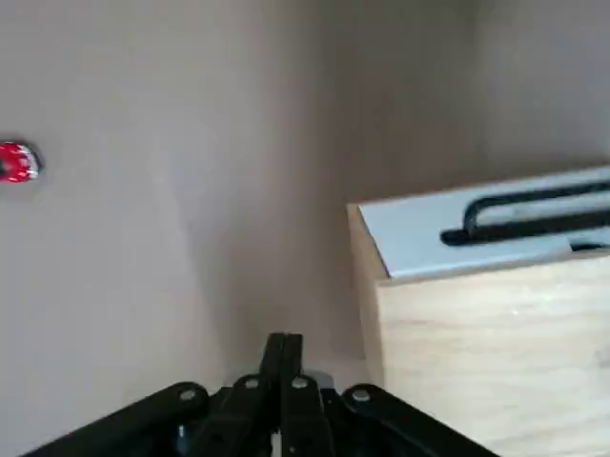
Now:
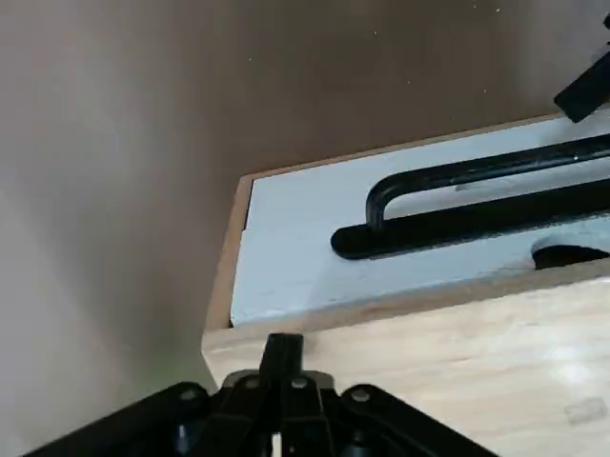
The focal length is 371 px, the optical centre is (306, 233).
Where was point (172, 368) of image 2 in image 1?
hidden
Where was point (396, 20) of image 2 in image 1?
[465, 98]
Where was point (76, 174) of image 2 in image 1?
[229, 196]
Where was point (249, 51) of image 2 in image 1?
[363, 116]
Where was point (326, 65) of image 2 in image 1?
[415, 126]
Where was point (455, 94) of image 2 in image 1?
[504, 148]
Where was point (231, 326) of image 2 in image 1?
[389, 277]
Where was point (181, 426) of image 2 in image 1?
on the gripper
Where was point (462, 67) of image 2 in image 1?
[510, 129]
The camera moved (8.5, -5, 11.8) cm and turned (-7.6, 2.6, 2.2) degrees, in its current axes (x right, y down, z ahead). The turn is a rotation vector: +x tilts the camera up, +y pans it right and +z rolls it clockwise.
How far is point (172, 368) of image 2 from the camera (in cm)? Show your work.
Match in image 1: hidden, so can't triangulate
Estimated depth ≈ 46.0 cm
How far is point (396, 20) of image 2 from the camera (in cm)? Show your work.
Match in image 1: (465, 98)
Lens distortion: small
Without the rotation = (465, 98) rotated by (7.6, -2.6, -2.2) degrees = (448, 36)
Disparity in x = 448 - 396 = 52 px
Pixels from centre = 448 - 306 = 142 px
Depth = (focal length × move right - pixels from centre × move ahead) / disparity = (371 × 8.5 - 142 × 11.8) / 52 = (3153.5 - 1675.6) / 52 = 1477.9 / 52 = 28.4 cm
